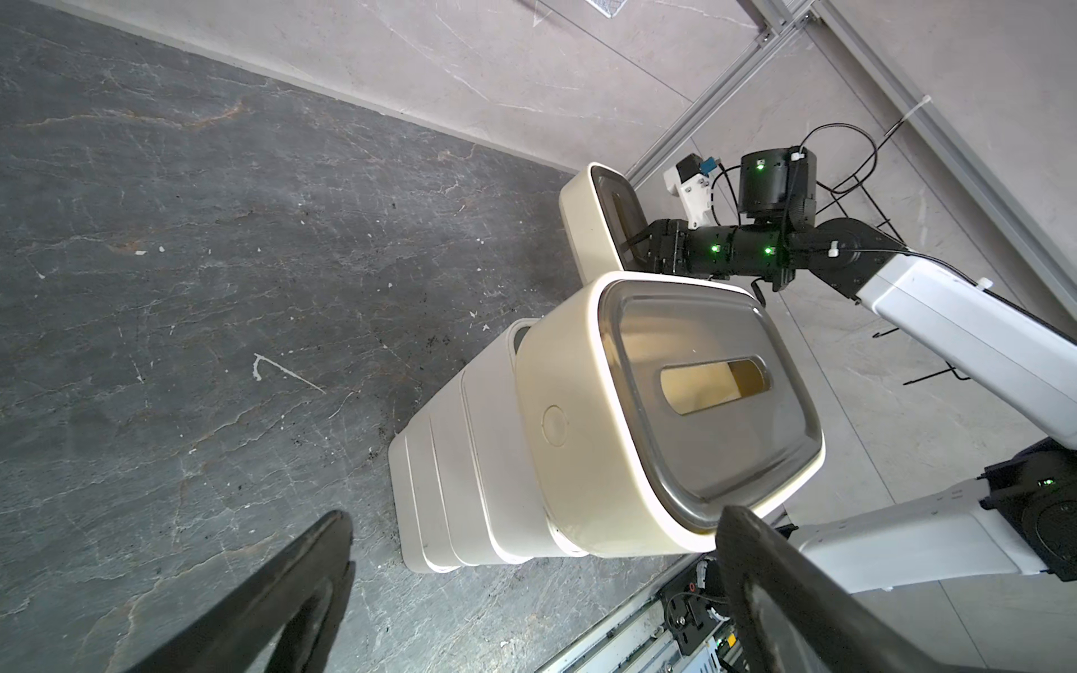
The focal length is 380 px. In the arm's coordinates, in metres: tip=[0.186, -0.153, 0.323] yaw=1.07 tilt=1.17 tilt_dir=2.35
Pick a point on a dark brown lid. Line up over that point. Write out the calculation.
Dark brown lid: at (718, 449)
Where the gripper would land: (327, 582)
Offset right in the picture: about 0.104 m
Offset up in the picture: about 0.040 m
Picture right, in the arm's axes = (cos(yaw), sin(yaw)) = (cos(1.07), sin(1.07)) = (0.480, 0.877)
Picture up, in the arm's axes = (-sin(yaw), cos(yaw)) = (-0.877, 0.480)
Move = offset right * picture right + offset up * picture up = 0.104 * (0.480, 0.877) + 0.040 * (-0.877, 0.480) = (0.015, 0.110) m
New position = tip + move = (0.186, -0.153) + (0.015, 0.110) = (0.201, -0.043) m
Length of the move = sqrt(0.015^2 + 0.110^2) = 0.111 m
Lined up to begin with (within 0.02 m)? 0.111 >= 0.02, so no
